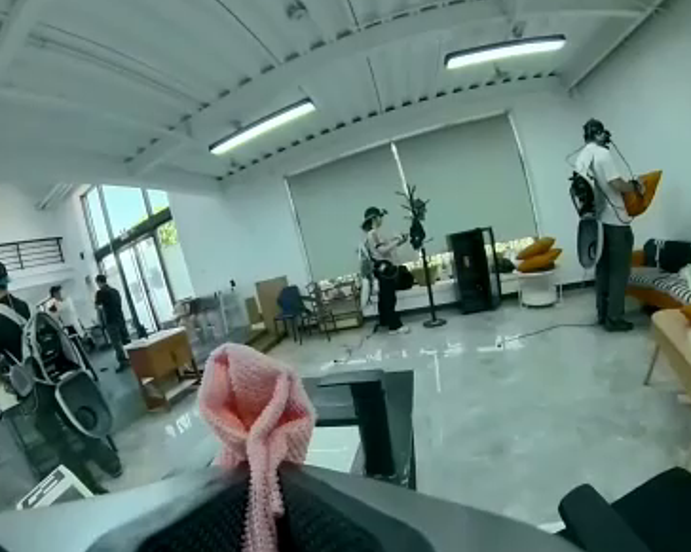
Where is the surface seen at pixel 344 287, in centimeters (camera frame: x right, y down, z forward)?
(-0.9, 17.8, 463.6)

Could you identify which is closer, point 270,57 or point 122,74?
point 122,74

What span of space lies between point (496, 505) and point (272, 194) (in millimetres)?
4752

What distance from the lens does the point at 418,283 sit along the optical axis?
451.0cm

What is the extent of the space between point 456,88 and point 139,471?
219.16 inches

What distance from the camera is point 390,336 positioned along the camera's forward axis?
3616 mm

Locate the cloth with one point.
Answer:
(257,406)

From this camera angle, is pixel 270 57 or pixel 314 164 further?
pixel 314 164

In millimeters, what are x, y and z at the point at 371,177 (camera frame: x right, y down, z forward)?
(426, -1527, 4541)

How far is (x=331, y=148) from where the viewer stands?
4393 millimetres

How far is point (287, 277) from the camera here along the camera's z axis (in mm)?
4820

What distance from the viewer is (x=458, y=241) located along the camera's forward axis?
3892 mm

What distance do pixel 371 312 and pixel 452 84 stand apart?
340.2 cm

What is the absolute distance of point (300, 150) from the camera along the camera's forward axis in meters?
4.467

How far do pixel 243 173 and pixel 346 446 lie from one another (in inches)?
195.36

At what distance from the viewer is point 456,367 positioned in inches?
97.35

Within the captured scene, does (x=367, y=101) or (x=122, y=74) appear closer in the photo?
(x=122, y=74)

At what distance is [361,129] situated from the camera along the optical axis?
4.287m
